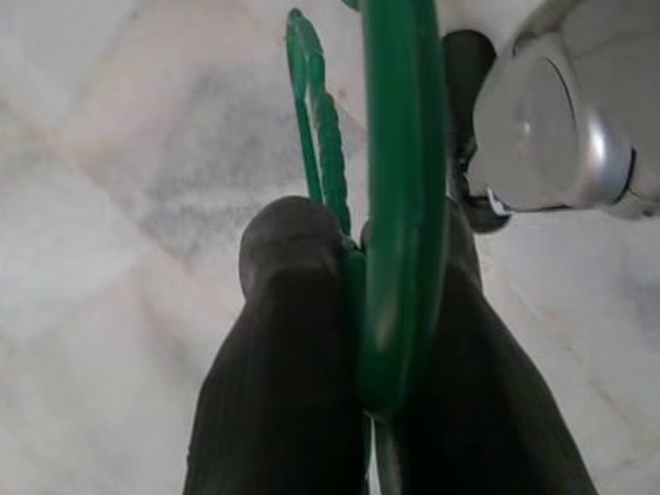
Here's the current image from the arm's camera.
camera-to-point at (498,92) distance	31.4 centimetres.
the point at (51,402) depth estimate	73.0 centimetres.
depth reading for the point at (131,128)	61.1 centimetres.
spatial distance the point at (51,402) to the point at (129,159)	32.6 centimetres.
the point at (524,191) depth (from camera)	32.0 centimetres.
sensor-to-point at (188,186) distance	62.8 centimetres.
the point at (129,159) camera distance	62.2 centimetres.
